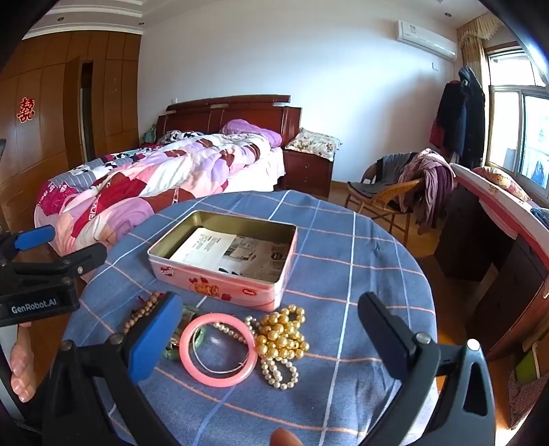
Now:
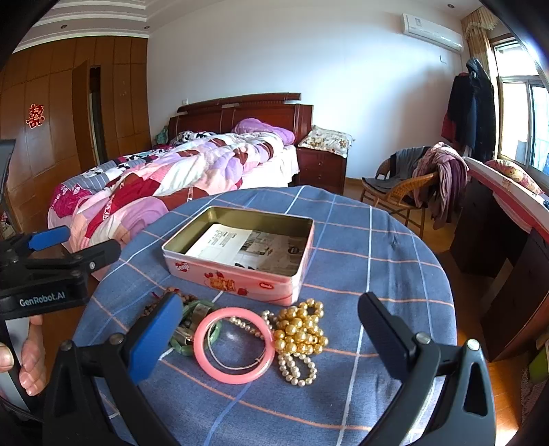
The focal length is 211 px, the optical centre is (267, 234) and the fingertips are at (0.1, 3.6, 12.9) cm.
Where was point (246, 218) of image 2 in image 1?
[230, 222]
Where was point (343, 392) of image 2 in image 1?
[324, 396]
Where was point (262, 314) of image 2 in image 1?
[245, 319]
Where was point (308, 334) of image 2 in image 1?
[289, 339]
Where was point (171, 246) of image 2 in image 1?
[156, 250]
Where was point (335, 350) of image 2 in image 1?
[316, 355]
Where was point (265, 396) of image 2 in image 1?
[249, 399]
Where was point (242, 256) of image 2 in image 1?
[226, 261]
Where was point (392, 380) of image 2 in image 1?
[371, 384]
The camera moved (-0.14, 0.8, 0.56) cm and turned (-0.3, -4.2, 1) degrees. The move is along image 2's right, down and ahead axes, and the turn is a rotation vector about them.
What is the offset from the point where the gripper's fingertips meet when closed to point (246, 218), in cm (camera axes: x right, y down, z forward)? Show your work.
Same point in image 1: (230, 222)
Lens distortion: small
Without the rotation = (230, 222) rotated by (0.3, 4.2, -1) degrees = (246, 222)
Shift in y = 222 - 218 = 4 px, too small to triangulate
Depth ≈ 37.6 cm
Right of the camera ≈ -3.9 cm
Down from the camera ≈ -2.9 cm
Offset = (right, down, depth) - fingertips = (-3.9, -2.9, 37.6) - (0.1, 3.6, 12.9) = (-4.0, -6.5, 24.7) cm
Between the fingers? no
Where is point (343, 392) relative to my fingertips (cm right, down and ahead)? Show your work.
Same point in image 1: (324, 396)
Lens distortion: too large to triangulate
Depth ≈ 13.8 cm
Right of the camera ≈ 6.7 cm
Down from the camera ≈ 14.0 cm
Offset = (right, down, depth) - fingertips = (6.7, 14.0, 13.8) - (0.1, 3.6, 12.9) = (6.6, 10.4, 0.9) cm
Between the fingers? no
